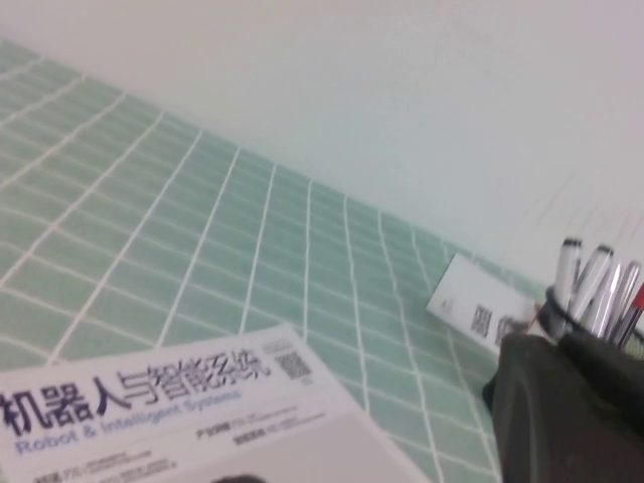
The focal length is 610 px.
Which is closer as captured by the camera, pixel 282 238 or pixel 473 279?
pixel 282 238

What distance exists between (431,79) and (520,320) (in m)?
0.293

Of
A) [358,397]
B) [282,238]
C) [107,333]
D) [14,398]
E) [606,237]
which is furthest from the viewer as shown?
[606,237]

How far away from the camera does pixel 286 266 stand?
53.5cm

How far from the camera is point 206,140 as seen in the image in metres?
0.726

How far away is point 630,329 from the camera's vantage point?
461 millimetres

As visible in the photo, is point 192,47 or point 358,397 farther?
point 192,47

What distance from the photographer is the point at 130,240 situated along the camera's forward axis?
1.498ft

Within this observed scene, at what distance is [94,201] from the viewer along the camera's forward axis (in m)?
0.485

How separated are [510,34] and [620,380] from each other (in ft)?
2.209

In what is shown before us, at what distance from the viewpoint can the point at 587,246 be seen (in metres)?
0.791

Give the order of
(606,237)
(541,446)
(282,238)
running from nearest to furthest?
(541,446) → (282,238) → (606,237)

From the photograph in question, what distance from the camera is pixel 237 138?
29.40 inches

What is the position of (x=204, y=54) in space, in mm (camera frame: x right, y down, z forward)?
(-127, -225, 706)

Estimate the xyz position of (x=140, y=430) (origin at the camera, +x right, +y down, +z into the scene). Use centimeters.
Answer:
(-8.7, 9.0, 30.6)

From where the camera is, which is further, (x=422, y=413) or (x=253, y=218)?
(x=253, y=218)

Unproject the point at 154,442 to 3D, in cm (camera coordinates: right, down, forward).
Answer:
(-8.0, 9.5, 30.3)

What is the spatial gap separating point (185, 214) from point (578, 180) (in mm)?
494

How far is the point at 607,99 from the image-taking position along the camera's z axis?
71.5 cm

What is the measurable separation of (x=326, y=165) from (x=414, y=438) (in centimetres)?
42.8

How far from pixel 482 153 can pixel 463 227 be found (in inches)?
3.93

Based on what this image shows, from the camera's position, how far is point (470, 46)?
69.6cm

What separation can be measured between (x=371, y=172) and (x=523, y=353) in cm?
67.1
